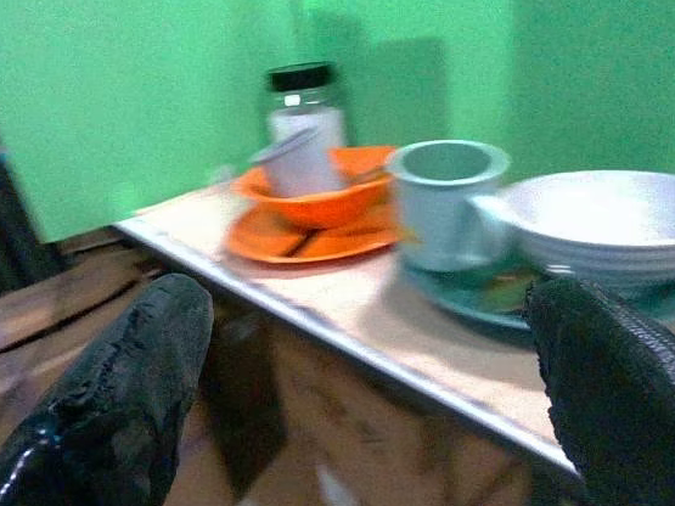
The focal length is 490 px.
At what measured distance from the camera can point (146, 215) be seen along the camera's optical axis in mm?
637

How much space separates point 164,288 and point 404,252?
0.30 metres

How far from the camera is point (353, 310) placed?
1.259 feet

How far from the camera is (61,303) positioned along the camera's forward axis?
0.82m

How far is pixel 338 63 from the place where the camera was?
2.336 feet

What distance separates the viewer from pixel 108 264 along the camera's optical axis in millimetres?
897

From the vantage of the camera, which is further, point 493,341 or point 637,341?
point 493,341

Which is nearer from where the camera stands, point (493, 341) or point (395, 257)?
point (493, 341)

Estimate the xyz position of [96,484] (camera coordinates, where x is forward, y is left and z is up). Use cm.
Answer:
(6.0, 3.0, -2.9)

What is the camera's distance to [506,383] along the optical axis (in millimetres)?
294

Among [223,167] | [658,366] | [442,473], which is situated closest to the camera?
[658,366]

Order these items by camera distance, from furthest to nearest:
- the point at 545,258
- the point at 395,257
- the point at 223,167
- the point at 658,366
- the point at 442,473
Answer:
the point at 223,167 > the point at 442,473 > the point at 395,257 > the point at 545,258 > the point at 658,366

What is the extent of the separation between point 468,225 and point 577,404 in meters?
0.25

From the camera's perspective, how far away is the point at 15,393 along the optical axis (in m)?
0.66

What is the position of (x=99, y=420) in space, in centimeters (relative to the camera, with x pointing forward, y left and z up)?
(6.0, 2.9, -2.1)

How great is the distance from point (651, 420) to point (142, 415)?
6.8 centimetres

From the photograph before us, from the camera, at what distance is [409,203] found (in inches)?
13.71

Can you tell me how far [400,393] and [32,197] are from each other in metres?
0.52

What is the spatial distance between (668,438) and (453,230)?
0.910ft

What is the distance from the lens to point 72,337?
28.87 inches

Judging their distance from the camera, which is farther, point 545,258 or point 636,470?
point 545,258

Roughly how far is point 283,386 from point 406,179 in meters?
0.55

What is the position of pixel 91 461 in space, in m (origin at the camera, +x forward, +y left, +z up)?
(0.059, 0.030, -0.025)
